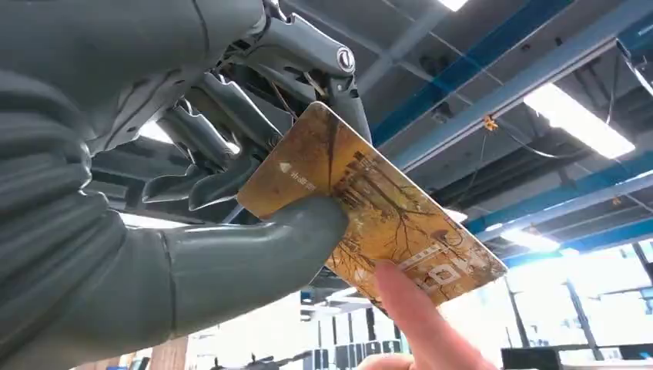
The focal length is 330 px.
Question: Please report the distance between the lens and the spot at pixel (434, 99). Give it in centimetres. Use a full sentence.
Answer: Relative to the camera, the spot at pixel (434, 99) sits at a depth of 229.5 centimetres.

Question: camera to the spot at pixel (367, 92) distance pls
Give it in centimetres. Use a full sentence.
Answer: The distance from the camera to the spot at pixel (367, 92) is 247.0 centimetres.

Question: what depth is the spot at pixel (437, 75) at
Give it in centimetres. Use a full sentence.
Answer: Along the camera's viewing axis, the spot at pixel (437, 75) is 229.0 centimetres out.

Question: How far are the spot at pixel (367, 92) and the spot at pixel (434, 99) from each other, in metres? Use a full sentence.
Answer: From the spot at pixel (367, 92) to the spot at pixel (434, 99) it is 0.492 metres.

